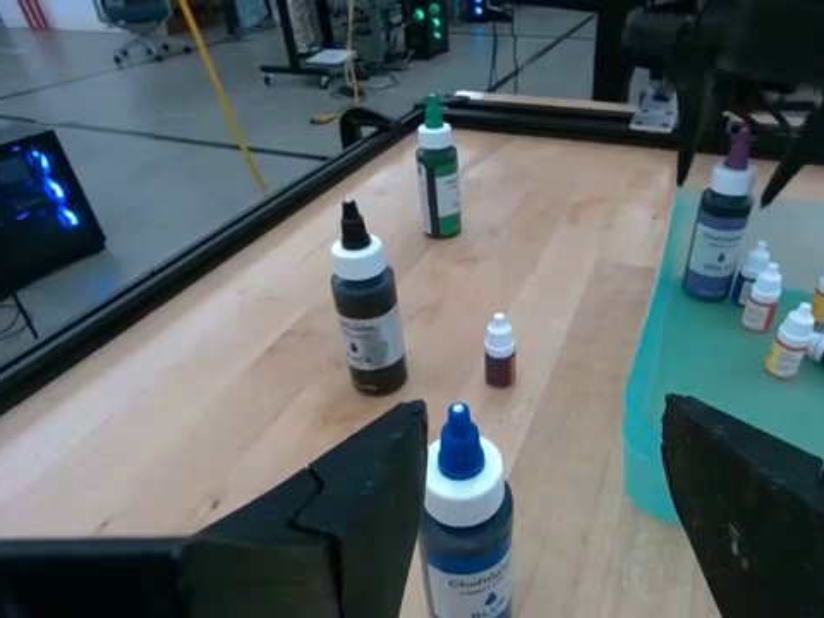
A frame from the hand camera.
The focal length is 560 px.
the slim all-green bottle located at (438, 169) span	12 centimeters.
the slim all-green bottle located at (438, 169) measured width	4 centimeters.
the upright white-shouldered blue-capped bottle located at (462, 508) compared to the tiny dark bottle located at (498, 349), nearer	The upright white-shouldered blue-capped bottle.
the upright brown black-capped bottle located at (366, 309) or the slim all-green bottle located at (438, 169) in front	The upright brown black-capped bottle.
the upright brown black-capped bottle located at (366, 309) width estimate	3 centimeters.
